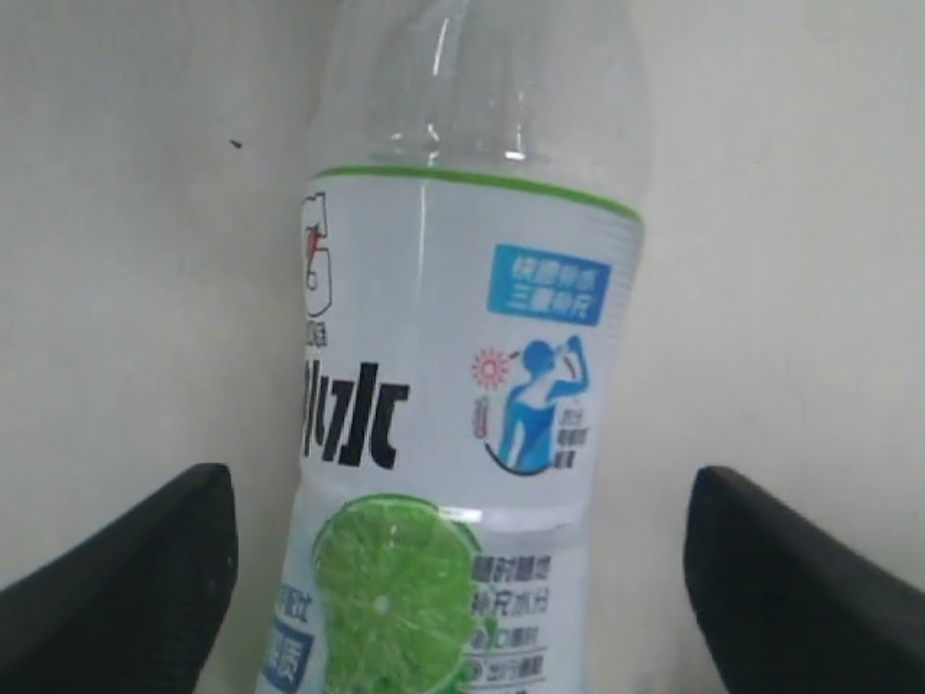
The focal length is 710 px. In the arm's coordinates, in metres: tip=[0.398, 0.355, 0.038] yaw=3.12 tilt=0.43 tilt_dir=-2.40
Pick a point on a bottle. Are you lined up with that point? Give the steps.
Bottle: pixel (480, 133)
Going straight down, the gripper lands at: (469, 518)
Offset right in the picture: about 0.004 m
Offset up in the picture: about 0.065 m
Picture right, in the arm's axes = (cos(yaw), sin(yaw)) = (cos(3.12), sin(3.12)) = (-1.000, 0.022)
Picture up, in the arm's axes = (-sin(yaw), cos(yaw)) = (-0.022, -1.000)
Move = offset right * picture right + offset up * picture up = 0.004 * (-1.000, 0.022) + 0.065 * (-0.022, -1.000) = (-0.005, -0.065) m
Target = tip + move = (0.398, 0.355) + (-0.005, -0.065) = (0.393, 0.290) m
Distance to move = sqrt((-0.005)^2 + (-0.065)^2) = 0.065 m
Lined up (within 0.02 m)? 0.065 >= 0.02, so no
